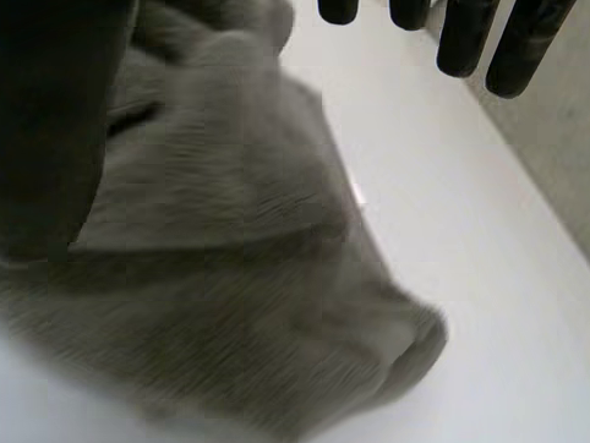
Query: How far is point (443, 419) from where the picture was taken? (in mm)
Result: around 341 mm
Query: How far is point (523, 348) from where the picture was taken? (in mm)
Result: around 434 mm
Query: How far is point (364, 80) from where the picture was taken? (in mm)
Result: around 615 mm
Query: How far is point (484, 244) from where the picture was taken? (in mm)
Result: around 513 mm
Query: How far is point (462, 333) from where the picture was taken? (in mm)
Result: around 406 mm
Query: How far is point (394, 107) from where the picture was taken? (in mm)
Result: around 610 mm
